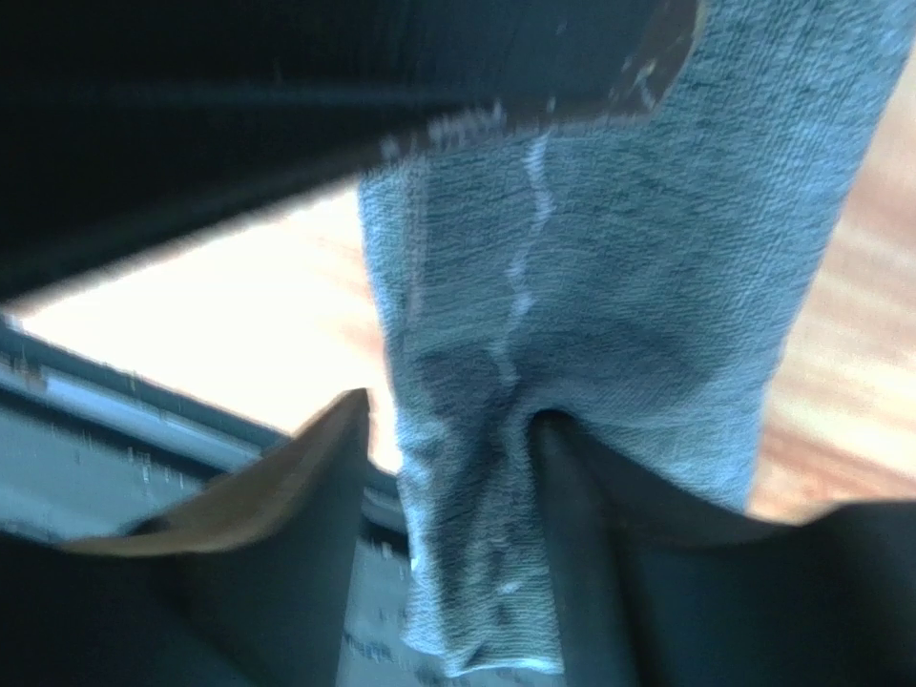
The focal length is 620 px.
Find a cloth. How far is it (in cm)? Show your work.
Position in the image: (592, 259)
Endpoints: (362, 220), (773, 369)
Span in pixels = sqrt((773 - 362)^2 + (369 - 220)^2) = 437 px
Physical span: about 8.9 cm
Distance from the camera = focal length * physical span / span in pixels = 620 * 8.9 / 437 = 12.6 cm
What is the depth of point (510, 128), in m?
0.05
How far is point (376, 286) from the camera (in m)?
0.13
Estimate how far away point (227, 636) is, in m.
0.06
